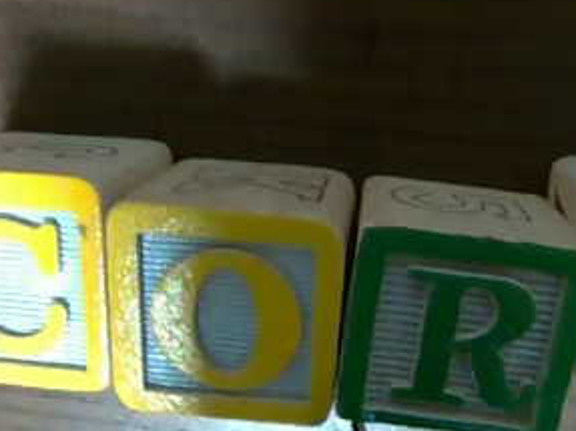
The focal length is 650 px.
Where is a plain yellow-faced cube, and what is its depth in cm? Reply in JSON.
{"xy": [229, 233], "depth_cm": 8.1}
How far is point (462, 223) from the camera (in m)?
0.084
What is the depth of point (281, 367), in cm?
8.6
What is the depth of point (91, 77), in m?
0.106
